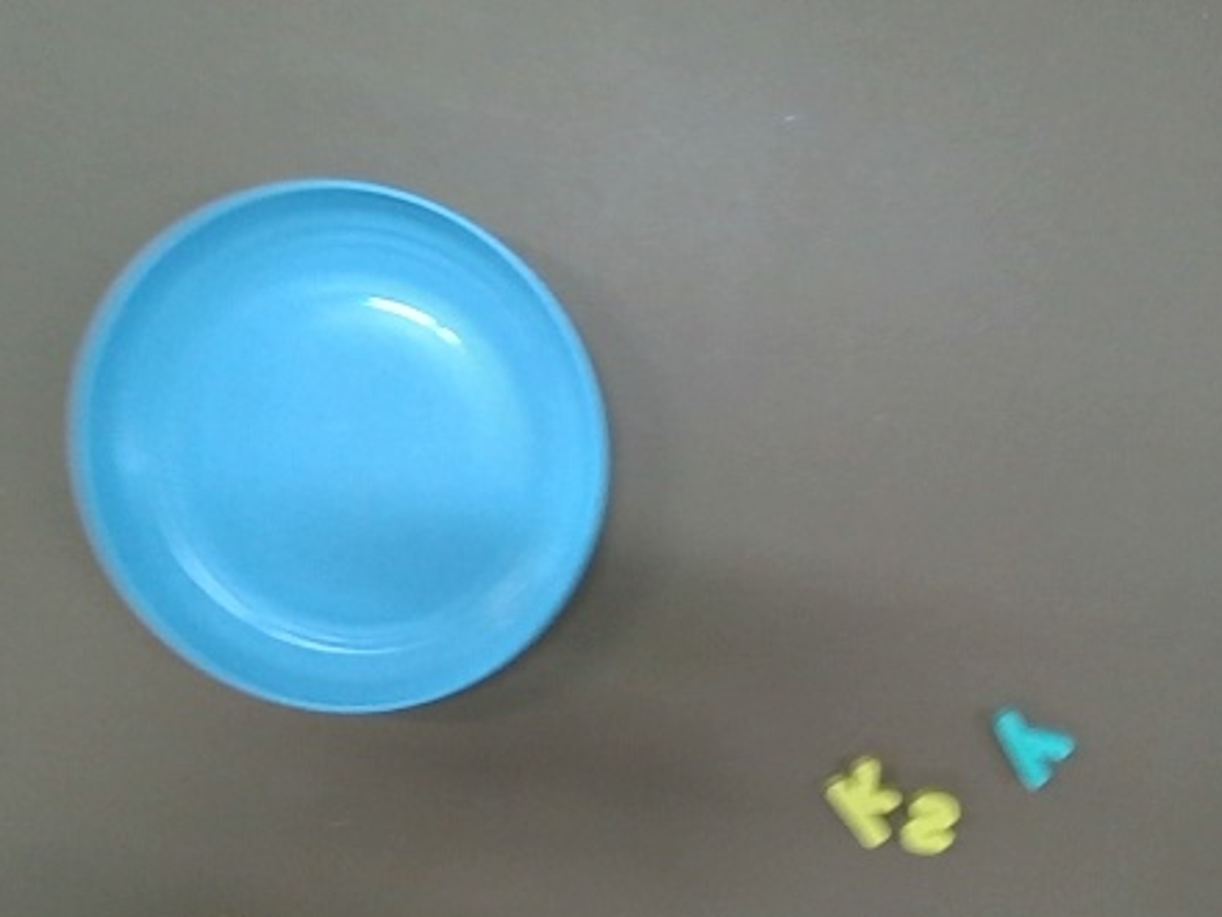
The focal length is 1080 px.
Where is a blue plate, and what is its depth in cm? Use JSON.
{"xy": [342, 451], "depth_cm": 41.7}
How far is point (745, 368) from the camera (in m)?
0.417
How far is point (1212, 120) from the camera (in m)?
0.399
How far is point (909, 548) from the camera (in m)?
0.428
